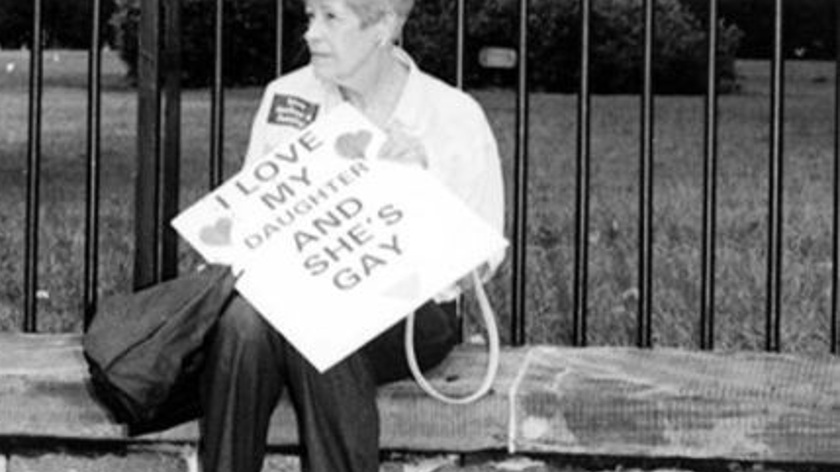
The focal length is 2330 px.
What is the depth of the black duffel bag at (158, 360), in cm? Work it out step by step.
Edges: (161, 282), (161, 431)
Real size ≈ 27.8 cm
Apparent size = 431 - 282 = 149 px
Distance = focal length * real size / apparent size = 2330 * 27.8 / 149 = 434.7 cm
